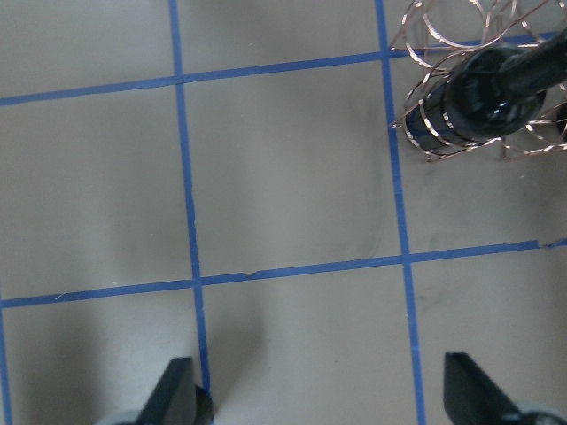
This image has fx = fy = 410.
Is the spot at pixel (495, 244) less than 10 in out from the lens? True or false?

false

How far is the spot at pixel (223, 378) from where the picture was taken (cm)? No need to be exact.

48 cm

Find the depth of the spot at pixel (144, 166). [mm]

482 mm

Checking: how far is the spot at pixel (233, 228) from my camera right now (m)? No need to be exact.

0.48 m

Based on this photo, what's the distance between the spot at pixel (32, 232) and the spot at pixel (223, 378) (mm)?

285 mm

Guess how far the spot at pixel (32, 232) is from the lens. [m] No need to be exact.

0.48 m

